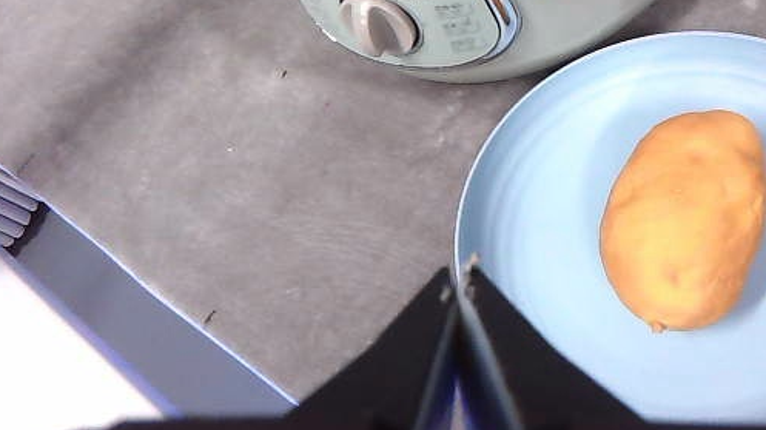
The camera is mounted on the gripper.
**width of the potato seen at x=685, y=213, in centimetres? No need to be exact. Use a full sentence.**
Measured across, the potato seen at x=685, y=213 comes to 6 cm.

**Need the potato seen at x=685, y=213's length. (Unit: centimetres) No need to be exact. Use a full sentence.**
The longest side of the potato seen at x=685, y=213 is approximately 9 cm.

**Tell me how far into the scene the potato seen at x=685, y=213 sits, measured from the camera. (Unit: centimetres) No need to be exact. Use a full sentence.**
In this image, the depth of the potato seen at x=685, y=213 is roughly 27 cm.

